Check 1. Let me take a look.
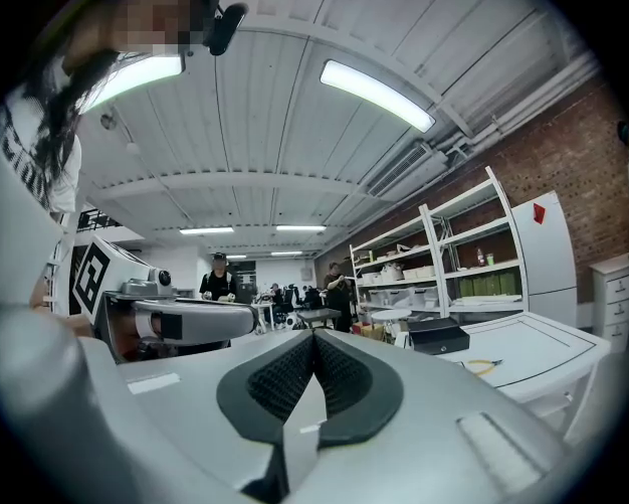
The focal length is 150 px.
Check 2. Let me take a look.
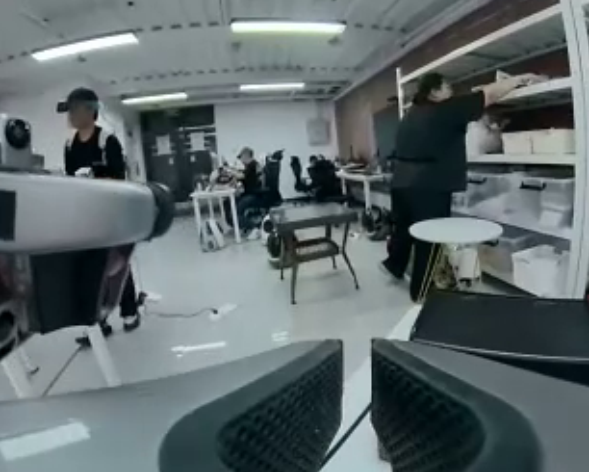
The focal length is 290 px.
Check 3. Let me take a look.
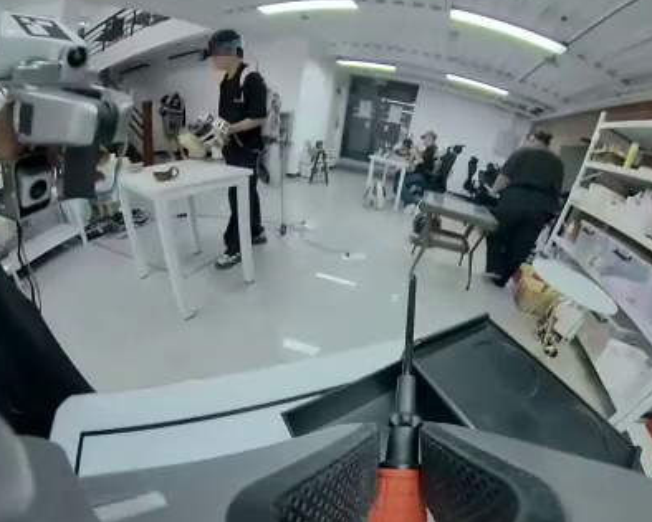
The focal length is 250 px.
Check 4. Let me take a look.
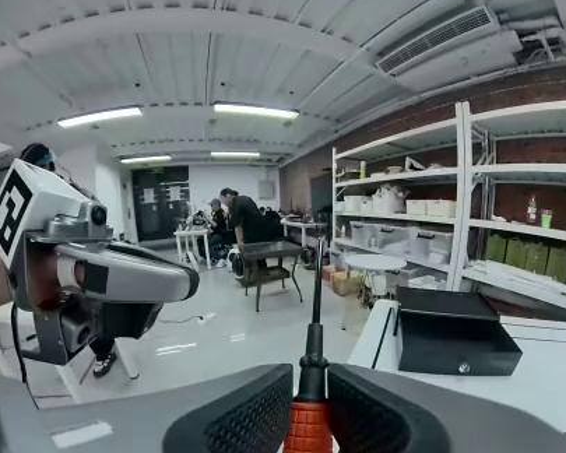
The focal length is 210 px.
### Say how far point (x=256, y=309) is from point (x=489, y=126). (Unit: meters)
About 2.95 m, straight-line.

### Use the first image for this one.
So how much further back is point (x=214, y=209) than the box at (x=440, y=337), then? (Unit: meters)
The gap is 2.40 m.

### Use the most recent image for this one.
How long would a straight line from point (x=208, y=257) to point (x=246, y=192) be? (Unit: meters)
The distance is about 2.62 m.

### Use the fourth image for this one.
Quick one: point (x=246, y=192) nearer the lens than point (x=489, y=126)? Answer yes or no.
No

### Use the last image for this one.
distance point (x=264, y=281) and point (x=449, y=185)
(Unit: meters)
Approximately 2.40 m.

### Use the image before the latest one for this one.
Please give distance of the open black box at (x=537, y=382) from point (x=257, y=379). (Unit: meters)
Approximately 0.31 m.

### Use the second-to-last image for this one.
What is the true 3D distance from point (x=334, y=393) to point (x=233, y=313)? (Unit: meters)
It comes to 1.52 m.

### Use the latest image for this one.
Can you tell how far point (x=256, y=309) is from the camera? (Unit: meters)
Around 2.22 m.

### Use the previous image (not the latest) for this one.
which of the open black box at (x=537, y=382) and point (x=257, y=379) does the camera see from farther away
Probably point (x=257, y=379).

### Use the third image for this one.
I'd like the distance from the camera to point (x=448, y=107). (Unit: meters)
Maybe 5.22 m.

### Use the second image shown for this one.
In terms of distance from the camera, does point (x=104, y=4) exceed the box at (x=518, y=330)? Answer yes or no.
Yes

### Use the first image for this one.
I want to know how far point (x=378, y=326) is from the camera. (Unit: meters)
About 2.62 m from the camera.

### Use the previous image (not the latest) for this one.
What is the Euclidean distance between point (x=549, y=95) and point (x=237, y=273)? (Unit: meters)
Roughly 6.00 m in a straight line.

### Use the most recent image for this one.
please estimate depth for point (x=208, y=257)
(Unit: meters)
About 3.91 m.

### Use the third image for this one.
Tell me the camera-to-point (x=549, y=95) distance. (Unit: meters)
About 3.19 m from the camera.

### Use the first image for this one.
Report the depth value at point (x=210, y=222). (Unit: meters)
3.46 m from the camera.

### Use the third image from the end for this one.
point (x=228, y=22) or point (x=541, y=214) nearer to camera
Point (x=541, y=214) is in front.

